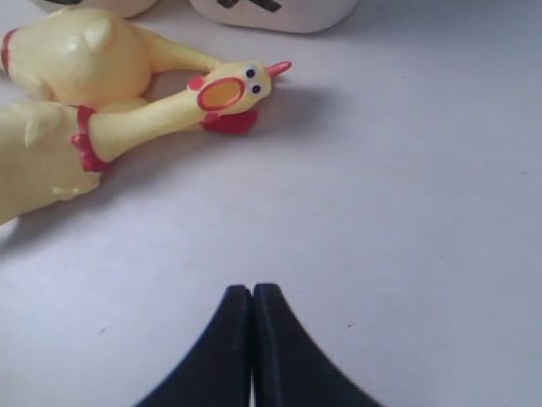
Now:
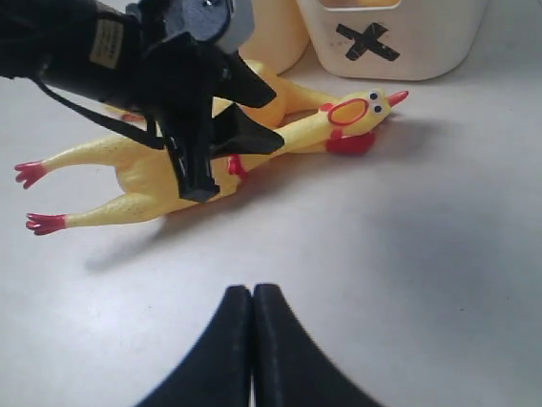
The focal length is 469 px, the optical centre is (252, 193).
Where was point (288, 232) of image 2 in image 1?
[165, 234]
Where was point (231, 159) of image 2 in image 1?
[84, 154]
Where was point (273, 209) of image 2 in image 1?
[146, 204]
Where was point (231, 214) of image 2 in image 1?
[97, 211]
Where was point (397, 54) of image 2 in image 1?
[278, 6]
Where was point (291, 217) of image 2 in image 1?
[168, 214]
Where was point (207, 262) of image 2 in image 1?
[74, 274]
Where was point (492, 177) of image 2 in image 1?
[382, 163]
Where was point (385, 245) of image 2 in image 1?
[271, 248]
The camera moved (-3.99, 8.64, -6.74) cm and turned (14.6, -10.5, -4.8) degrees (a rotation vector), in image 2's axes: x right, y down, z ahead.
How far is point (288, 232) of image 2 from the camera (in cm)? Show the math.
Same point in image 1: (165, 234)
Lens distortion: small
With the camera's turn undone = (165, 234) rotated by (-14.6, 10.5, 4.8) degrees = (242, 354)
Disparity in y = 354 - 232 = 122 px
Pixels from centre = 354 - 193 = 161 px
Depth = (focal length * move down - pixels from centre * move ahead) / disparity = (469 * 8.64 - 161 * (-6.74)) / 122 = (4052.16 - (-1085.14)) / 122 = 5137.3 / 122 = 42.1 cm
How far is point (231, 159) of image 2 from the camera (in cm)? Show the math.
Same point in image 1: (84, 154)
Lens distortion: small
With the camera's turn undone = (84, 154) rotated by (-14.6, 10.5, 4.8) degrees = (174, 264)
Disparity in y = 264 - 159 = 105 px
Pixels from centre = 264 - 193 = 71 px
Depth = (focal length * move down - pixels from centre * move ahead) / disparity = (469 * 8.64 - 71 * (-6.74)) / 105 = (4052.16 - (-478.54)) / 105 = 4530.7 / 105 = 43.1 cm
